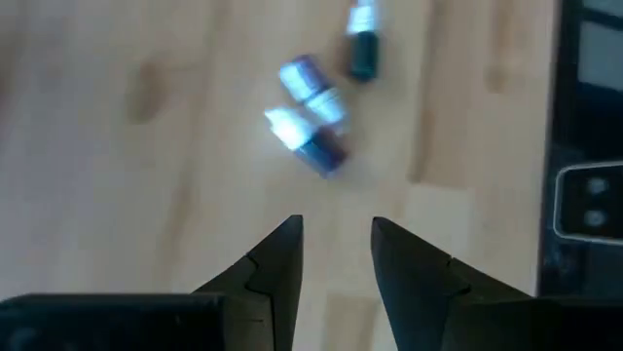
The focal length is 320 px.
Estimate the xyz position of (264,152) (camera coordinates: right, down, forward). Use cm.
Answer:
(-2.8, -1.5, 17.9)

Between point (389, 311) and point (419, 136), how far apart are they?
0.429 feet

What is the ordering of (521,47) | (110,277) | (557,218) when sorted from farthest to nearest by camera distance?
1. (521,47)
2. (557,218)
3. (110,277)

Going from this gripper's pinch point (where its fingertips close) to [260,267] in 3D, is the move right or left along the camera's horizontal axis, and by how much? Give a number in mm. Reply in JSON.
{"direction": "left", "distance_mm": 22}

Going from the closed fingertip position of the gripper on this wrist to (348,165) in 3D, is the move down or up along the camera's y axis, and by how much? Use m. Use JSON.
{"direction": "up", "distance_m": 0.027}

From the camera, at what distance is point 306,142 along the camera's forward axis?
0.168 m

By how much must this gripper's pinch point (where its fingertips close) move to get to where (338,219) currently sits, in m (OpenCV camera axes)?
(0.004, 0.005, 0.072)

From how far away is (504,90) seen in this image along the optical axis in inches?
8.16

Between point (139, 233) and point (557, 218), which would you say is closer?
point (139, 233)

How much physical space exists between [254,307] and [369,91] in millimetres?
169

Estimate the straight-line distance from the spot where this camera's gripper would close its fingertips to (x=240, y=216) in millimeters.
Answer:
81

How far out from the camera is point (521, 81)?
21.0cm

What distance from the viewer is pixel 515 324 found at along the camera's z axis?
0.142ft

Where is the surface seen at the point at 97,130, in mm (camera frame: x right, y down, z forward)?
(-115, -26, 166)

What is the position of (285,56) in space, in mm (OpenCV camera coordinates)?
(-17, -72, 187)

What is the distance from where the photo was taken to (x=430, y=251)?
79 millimetres

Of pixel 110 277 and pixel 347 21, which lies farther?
pixel 347 21

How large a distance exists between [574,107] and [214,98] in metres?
0.238

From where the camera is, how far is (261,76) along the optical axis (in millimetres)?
183

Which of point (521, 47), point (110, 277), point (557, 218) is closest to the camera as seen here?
point (110, 277)

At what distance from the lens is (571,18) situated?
0.726ft

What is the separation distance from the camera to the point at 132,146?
0.168 m

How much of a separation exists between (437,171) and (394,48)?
8.2 cm

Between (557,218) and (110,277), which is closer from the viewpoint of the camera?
(110,277)

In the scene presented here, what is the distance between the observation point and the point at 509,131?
0.205 meters

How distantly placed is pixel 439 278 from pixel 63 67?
0.206 m

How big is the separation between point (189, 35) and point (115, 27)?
0.130ft
